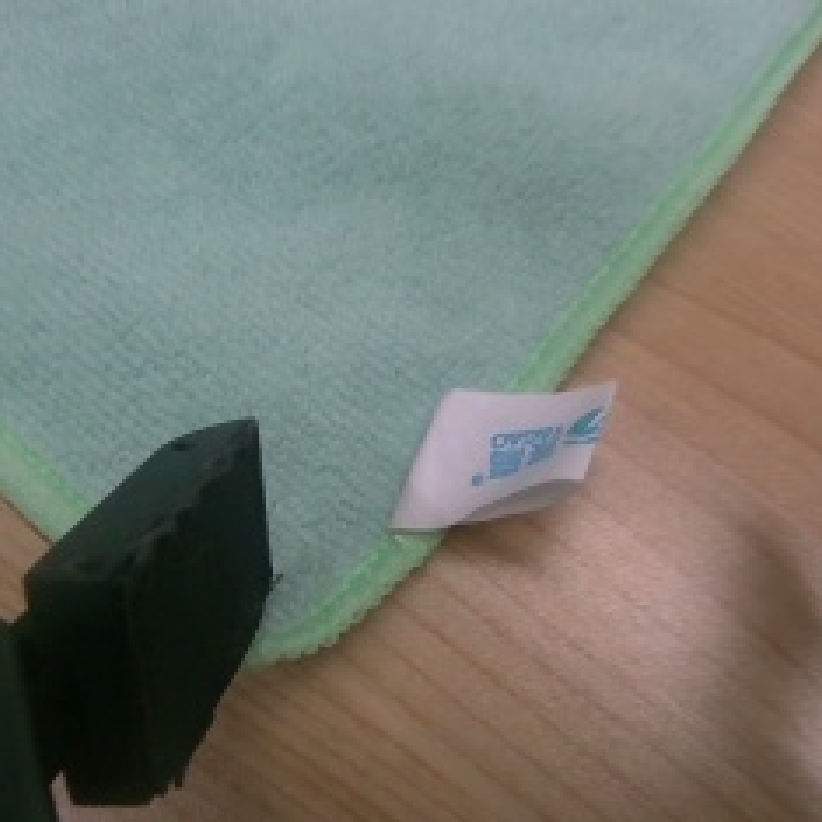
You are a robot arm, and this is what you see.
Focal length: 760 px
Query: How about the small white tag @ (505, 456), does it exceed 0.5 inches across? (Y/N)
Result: Y
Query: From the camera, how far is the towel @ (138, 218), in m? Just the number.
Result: 0.138
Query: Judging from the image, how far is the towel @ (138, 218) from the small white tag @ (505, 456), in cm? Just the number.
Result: 8.2
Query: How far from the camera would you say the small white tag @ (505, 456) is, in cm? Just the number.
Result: 11.5
